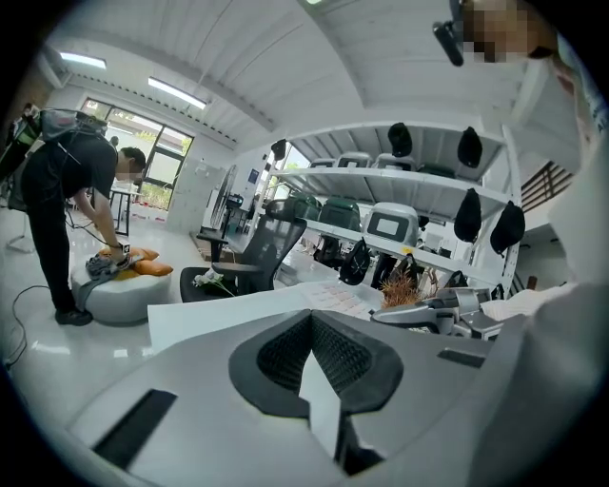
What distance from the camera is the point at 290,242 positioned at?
86.7 cm

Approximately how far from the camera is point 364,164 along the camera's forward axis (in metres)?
0.948

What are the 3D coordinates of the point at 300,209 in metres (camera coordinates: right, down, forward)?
(-0.058, -0.281, 1.199)

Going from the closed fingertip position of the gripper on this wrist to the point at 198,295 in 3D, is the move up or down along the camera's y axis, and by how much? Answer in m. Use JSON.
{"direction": "down", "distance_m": 0.216}

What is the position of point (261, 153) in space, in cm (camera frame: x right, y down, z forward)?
(-153.1, -299.1, 424.5)

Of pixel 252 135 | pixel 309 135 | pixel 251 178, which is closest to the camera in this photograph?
pixel 309 135

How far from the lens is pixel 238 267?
0.572 meters

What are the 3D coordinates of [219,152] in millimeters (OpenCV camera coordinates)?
(-2412, -2488, 3221)

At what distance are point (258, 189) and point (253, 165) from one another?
0.827 meters

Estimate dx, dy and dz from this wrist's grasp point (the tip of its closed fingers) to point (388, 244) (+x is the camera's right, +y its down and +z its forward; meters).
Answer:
(0.413, -0.042, 0.575)

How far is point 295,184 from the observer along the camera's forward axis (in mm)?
1553

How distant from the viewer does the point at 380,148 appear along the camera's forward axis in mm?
1033

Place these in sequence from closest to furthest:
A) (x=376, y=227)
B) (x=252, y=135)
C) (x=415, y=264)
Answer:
(x=415, y=264) → (x=376, y=227) → (x=252, y=135)

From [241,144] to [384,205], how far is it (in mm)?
4281

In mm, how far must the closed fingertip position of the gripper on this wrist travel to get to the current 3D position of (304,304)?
459

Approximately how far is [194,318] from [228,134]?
4539 mm

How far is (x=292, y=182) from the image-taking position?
1.502 metres

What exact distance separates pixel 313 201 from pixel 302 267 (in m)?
0.566

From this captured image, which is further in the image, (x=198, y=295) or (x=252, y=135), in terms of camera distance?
(x=252, y=135)

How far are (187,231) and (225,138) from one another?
106.31 inches

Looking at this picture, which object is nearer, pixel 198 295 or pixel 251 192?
pixel 198 295

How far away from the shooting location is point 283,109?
6.370ft

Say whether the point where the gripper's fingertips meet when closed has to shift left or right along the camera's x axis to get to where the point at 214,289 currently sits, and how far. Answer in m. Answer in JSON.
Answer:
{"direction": "left", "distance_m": 0.541}

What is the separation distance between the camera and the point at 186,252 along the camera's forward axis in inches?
76.60

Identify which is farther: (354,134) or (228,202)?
(228,202)

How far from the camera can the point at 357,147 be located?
1.154 meters

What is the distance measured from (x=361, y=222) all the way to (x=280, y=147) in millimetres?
1073
